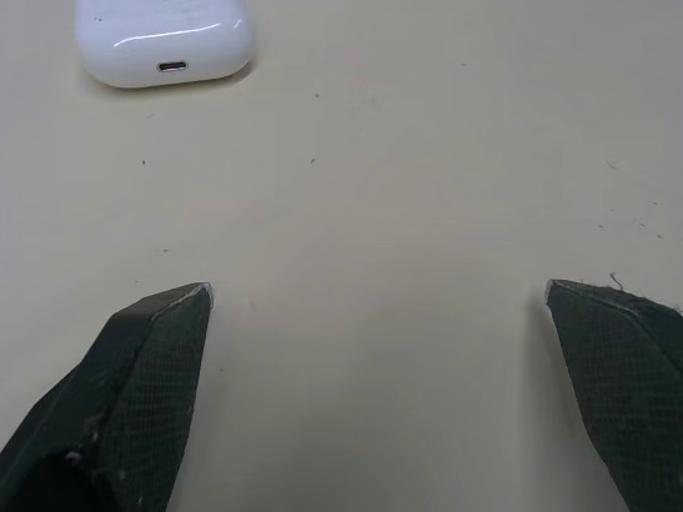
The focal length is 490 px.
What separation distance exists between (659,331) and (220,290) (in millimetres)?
82

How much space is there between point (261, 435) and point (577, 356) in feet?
0.192

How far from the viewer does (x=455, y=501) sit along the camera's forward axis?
0.285ft

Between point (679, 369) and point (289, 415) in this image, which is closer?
point (679, 369)

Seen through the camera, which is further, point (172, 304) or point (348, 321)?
point (348, 321)

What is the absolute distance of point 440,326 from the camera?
10.7 cm

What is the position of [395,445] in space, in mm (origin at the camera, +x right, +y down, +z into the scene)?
(10, 35, 92)

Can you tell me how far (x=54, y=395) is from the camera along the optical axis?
0.066 meters

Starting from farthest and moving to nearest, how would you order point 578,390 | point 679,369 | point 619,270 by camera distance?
1. point 619,270
2. point 578,390
3. point 679,369

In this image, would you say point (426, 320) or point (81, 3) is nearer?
point (426, 320)

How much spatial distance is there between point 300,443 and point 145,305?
3.8 centimetres

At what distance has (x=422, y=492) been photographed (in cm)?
8.8

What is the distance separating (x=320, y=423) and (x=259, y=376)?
15 millimetres

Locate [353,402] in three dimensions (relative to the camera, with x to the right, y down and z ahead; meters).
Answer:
(0.002, 0.029, 0.097)

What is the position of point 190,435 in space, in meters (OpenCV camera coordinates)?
(-0.028, 0.033, 0.091)

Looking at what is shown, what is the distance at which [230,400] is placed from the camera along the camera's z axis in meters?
0.095

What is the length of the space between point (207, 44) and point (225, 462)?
110 millimetres

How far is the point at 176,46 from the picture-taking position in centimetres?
13.7

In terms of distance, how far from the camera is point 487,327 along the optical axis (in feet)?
0.353

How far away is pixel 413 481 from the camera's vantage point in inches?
3.49

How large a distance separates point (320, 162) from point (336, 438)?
7.4 centimetres

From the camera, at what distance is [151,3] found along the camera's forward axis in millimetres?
140

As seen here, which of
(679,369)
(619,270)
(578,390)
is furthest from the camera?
(619,270)
